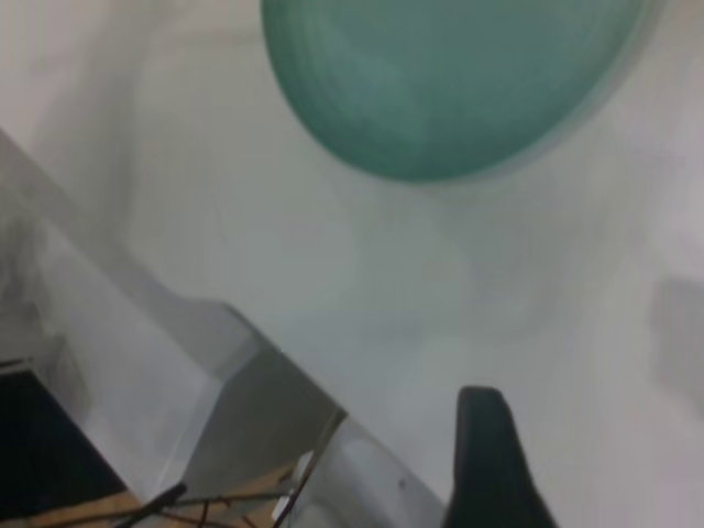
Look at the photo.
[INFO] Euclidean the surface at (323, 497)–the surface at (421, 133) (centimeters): 52
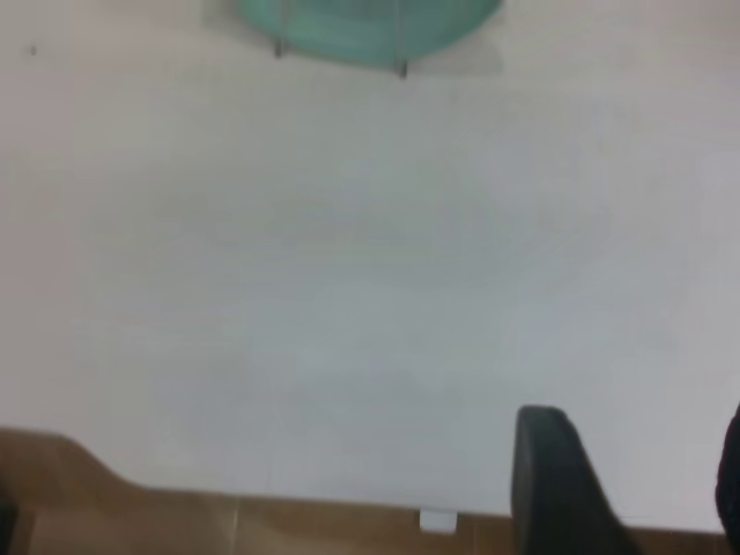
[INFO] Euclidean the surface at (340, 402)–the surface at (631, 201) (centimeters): 23
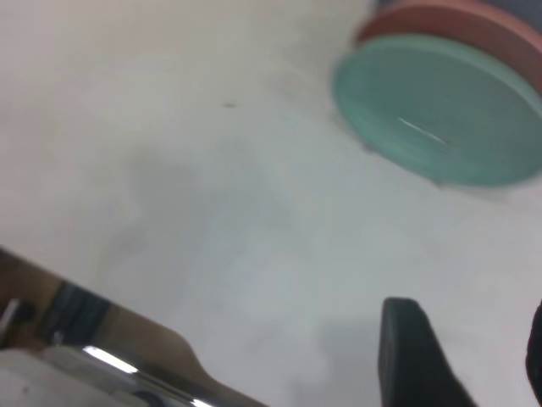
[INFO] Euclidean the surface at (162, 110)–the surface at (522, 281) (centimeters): 42
